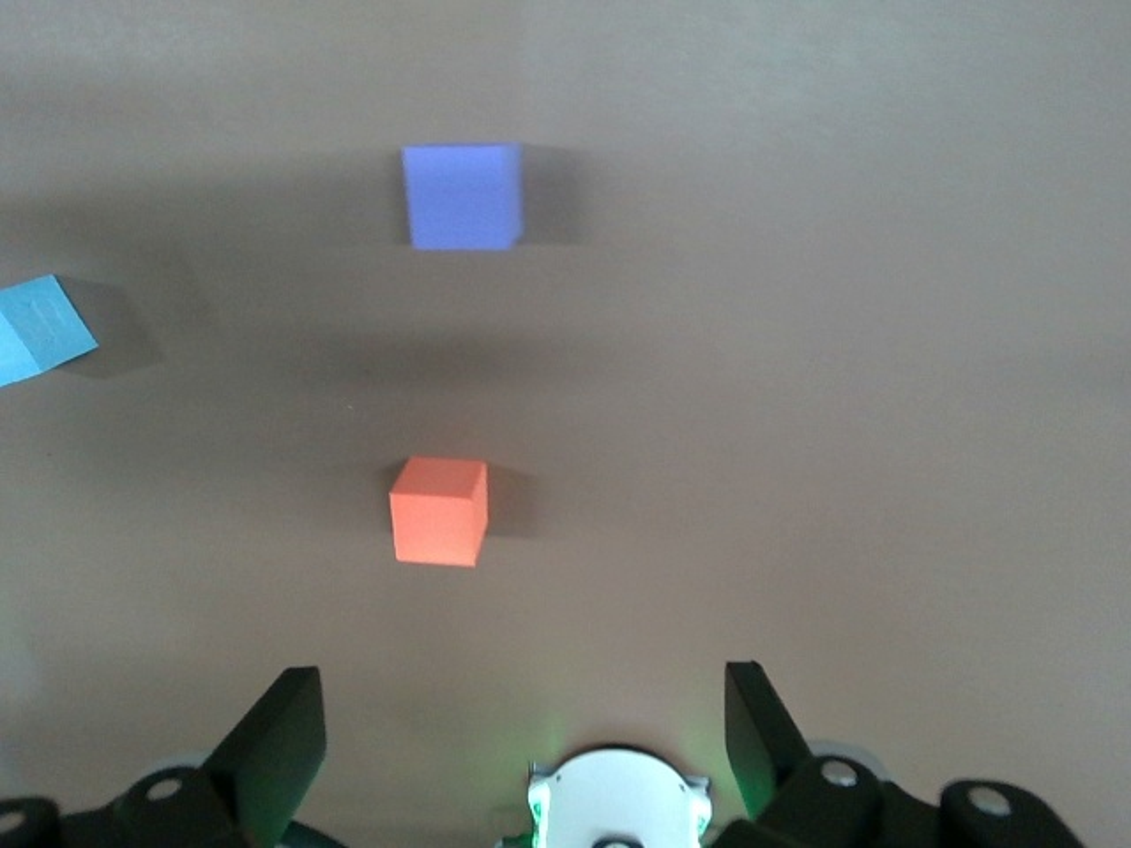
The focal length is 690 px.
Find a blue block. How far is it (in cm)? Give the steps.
Location: (462, 186)
Edge pixels: (408, 199), (521, 196)
Apparent size = sqrt((521 - 408)**2 + (199 - 196)**2) = 113 px
Actual size ~ 7.2 cm
Depth = focal length * actual size / apparent size = 690 * 7.2 / 113 = 44.0 cm
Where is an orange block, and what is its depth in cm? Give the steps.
Location: (437, 499)
Edge pixels: (435, 564), (442, 458)
Apparent size = sqrt((442 - 435)**2 + (564 - 458)**2) = 106 px
Actual size ~ 8.4 cm
Depth = focal length * actual size / apparent size = 690 * 8.4 / 106 = 54.7 cm
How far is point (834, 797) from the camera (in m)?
0.098
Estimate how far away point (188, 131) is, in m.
0.463
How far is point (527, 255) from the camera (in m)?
0.480
